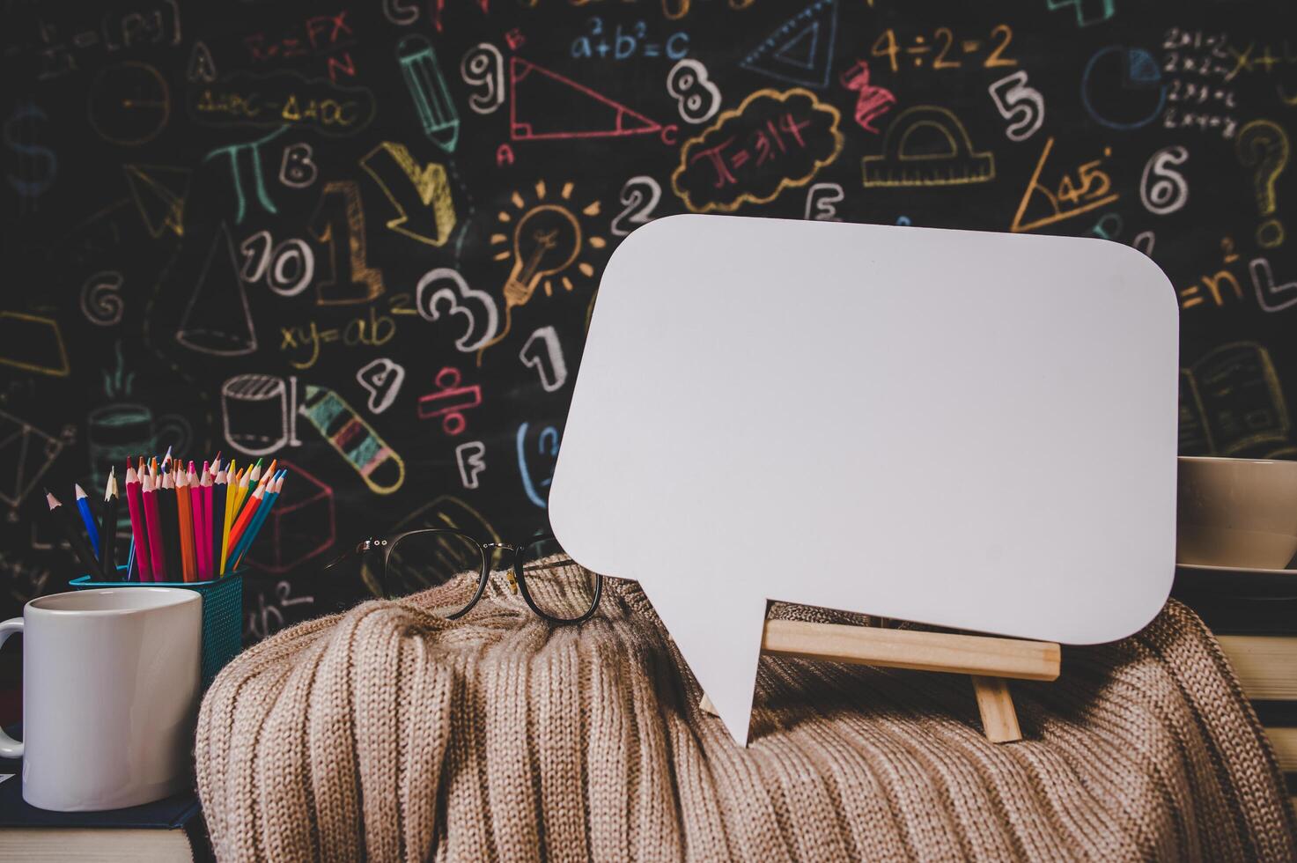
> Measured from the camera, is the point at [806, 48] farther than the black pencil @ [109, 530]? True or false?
true
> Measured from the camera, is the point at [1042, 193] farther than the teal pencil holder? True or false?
true
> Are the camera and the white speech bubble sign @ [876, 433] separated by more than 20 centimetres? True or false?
true
